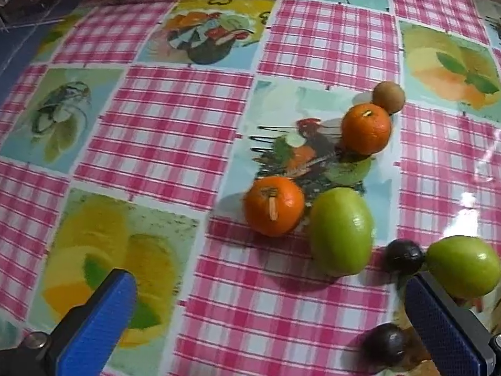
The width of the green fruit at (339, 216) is 3.6 centimeters.
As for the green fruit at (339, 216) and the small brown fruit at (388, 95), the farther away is the small brown fruit.
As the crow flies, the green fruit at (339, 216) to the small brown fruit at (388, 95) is 11.2 centimeters.
